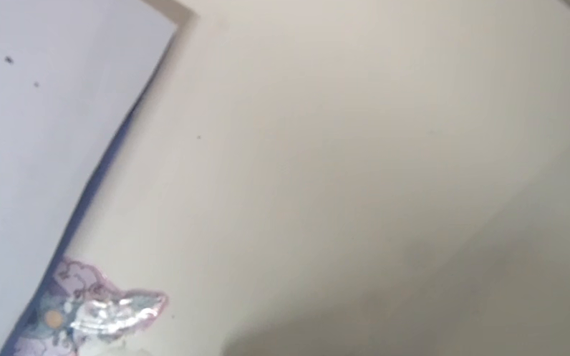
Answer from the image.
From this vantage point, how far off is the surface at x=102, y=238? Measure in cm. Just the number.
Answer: 9.5
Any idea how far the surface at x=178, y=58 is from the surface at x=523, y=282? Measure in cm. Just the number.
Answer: 7.4
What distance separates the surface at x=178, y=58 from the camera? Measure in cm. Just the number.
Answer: 8.4
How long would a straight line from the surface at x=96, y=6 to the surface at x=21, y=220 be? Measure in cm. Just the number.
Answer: 4.1
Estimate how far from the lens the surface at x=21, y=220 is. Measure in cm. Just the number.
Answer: 9.2
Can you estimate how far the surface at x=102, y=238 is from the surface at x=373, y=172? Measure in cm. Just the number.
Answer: 5.3
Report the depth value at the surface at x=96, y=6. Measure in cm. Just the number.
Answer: 7.9
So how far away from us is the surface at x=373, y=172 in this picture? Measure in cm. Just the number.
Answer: 8.8
